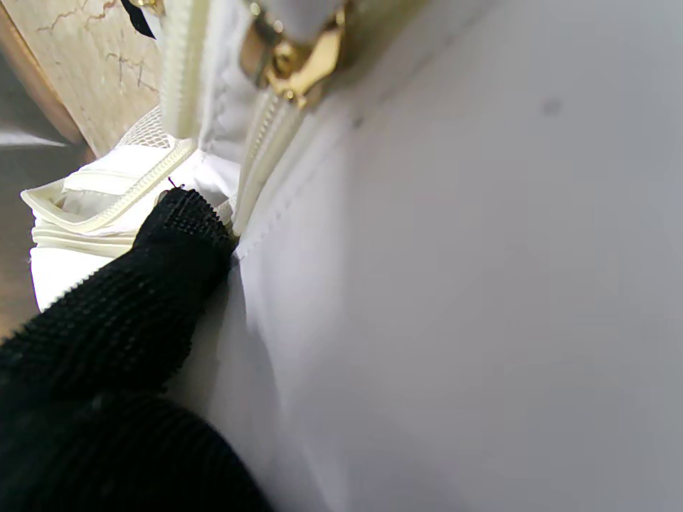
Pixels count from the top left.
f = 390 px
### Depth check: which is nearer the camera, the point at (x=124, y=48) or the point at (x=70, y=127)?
Between the point at (x=124, y=48) and the point at (x=70, y=127), the one closer to the camera is the point at (x=124, y=48).

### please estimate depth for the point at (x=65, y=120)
Along the camera's viewing axis, the point at (x=65, y=120) is 20.3 inches out.

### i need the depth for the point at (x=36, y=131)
In camera coordinates, the point at (x=36, y=131) has a depth of 18.8 inches.

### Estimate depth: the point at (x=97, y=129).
The point at (x=97, y=129) is at a depth of 18.3 inches.

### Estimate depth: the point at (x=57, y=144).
The distance from the camera to the point at (x=57, y=144) comes out to 19.1 inches.

